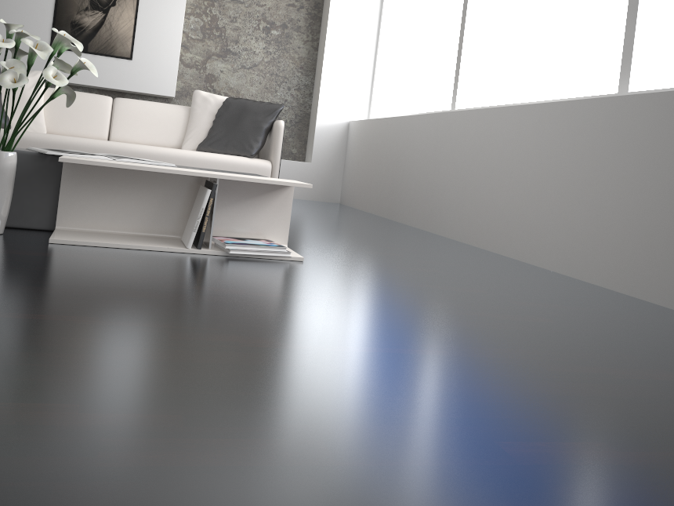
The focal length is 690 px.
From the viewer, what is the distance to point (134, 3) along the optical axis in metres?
6.36

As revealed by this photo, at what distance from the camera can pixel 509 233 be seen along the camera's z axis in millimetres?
3948

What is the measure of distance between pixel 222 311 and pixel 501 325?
821 mm

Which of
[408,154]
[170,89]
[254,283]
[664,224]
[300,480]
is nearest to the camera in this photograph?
[300,480]

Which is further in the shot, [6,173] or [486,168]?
[486,168]

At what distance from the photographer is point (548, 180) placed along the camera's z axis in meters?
3.60

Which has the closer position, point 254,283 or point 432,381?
point 432,381

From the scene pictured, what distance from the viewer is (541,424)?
126 centimetres

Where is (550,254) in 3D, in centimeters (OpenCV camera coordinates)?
(109, 0, 356)

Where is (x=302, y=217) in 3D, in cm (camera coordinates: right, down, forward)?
(-24, -25, 493)

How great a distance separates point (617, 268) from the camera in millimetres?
3071

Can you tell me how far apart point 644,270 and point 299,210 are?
3119mm

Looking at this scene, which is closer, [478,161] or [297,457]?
[297,457]

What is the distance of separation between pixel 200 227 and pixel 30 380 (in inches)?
63.2

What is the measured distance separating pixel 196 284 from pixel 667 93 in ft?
6.78

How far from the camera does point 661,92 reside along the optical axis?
2.84 meters

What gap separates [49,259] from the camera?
222cm

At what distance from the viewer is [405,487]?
0.95 meters

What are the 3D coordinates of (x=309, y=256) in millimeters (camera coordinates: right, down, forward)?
(-121, 11, 3014)

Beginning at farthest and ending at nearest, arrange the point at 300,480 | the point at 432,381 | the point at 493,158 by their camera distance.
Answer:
the point at 493,158 → the point at 432,381 → the point at 300,480

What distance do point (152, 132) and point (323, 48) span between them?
275 centimetres

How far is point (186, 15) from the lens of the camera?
678 centimetres

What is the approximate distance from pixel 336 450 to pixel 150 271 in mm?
1348
